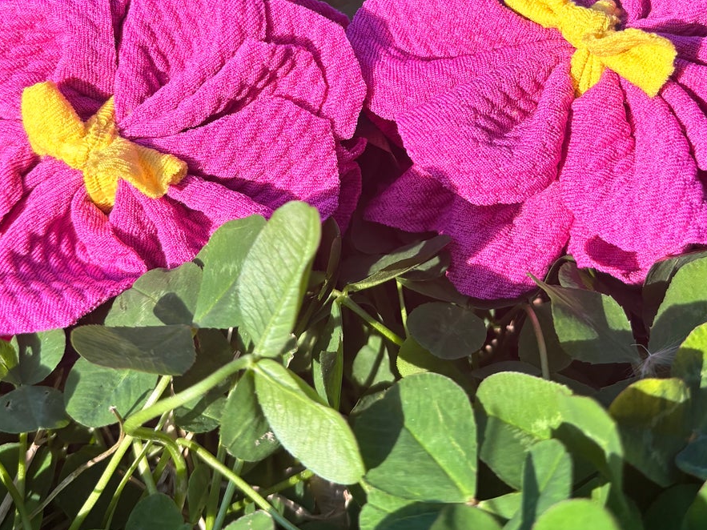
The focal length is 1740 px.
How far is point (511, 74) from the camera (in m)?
0.352
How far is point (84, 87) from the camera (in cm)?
35.0
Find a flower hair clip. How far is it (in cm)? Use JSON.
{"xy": [580, 92], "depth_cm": 35.5}
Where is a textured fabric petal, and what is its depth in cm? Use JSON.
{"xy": [480, 232], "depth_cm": 34.6}
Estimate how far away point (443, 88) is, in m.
0.347
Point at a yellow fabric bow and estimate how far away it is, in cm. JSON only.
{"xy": [590, 30], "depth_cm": 35.2}
